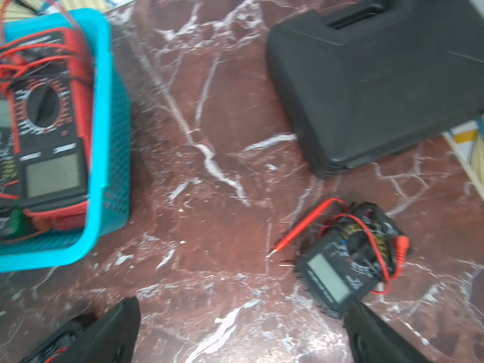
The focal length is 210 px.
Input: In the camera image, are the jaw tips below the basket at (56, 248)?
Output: yes
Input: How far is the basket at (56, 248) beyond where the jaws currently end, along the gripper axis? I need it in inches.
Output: 3.4 inches
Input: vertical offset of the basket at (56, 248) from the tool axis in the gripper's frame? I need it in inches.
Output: down 1.8 inches
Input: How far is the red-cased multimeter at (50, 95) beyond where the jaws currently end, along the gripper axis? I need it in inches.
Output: 7.1 inches
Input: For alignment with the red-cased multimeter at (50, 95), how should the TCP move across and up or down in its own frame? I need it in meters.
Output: left 0.204 meters and up 0.068 meters
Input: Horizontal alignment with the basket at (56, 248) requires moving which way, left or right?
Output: left
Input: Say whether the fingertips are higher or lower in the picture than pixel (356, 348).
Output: higher
